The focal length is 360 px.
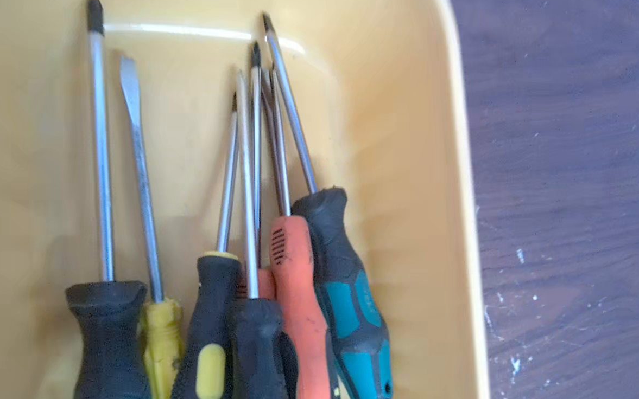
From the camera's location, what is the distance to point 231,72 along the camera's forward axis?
0.575ft

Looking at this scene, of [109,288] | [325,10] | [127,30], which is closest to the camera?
[109,288]

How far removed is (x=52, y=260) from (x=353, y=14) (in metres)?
0.159

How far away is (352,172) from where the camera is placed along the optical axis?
0.200 metres

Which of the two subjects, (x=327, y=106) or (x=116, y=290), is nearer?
(x=116, y=290)

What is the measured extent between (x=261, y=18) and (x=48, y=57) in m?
0.091

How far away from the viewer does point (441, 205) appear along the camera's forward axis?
0.162m

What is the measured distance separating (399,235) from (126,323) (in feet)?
0.405

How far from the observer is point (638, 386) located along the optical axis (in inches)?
12.25

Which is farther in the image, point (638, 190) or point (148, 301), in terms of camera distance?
point (638, 190)

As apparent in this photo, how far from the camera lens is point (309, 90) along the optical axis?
0.194 m

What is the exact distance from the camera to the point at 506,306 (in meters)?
0.251

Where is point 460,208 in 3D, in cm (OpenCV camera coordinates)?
(5.5, 0.5, 15.5)

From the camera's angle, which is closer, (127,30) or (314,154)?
(127,30)

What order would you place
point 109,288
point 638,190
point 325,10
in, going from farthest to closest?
point 638,190
point 325,10
point 109,288

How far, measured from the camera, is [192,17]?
0.166 meters

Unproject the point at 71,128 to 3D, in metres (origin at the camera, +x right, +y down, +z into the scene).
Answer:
(-0.098, -0.026, 0.138)

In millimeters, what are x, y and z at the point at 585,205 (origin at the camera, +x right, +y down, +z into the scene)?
(193, 7, 299)

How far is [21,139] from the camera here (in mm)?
127

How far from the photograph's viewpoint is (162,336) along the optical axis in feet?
0.425

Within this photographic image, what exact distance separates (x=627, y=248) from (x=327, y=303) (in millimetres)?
285

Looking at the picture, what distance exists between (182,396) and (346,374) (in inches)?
3.04

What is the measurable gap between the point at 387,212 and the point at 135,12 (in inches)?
5.40
